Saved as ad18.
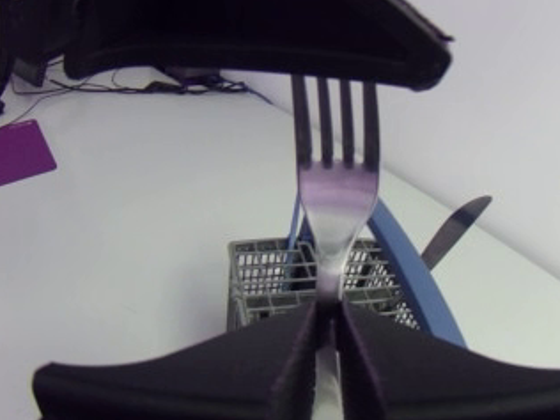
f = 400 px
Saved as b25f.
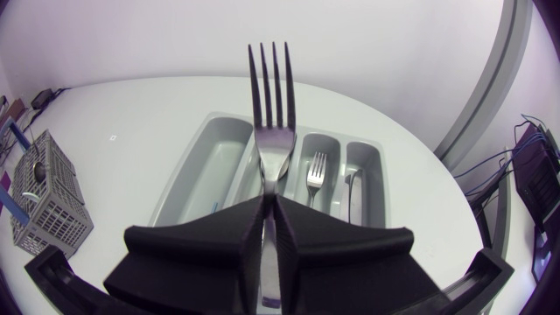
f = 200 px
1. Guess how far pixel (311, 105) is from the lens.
about 432 mm
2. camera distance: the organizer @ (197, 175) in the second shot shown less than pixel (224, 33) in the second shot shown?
yes
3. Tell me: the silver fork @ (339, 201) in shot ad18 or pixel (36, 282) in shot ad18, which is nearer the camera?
the silver fork @ (339, 201) in shot ad18
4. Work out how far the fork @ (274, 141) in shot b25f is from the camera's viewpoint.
about 105 mm
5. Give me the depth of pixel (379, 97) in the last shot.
about 516 mm
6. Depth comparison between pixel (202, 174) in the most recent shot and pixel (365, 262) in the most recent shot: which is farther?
pixel (202, 174) in the most recent shot
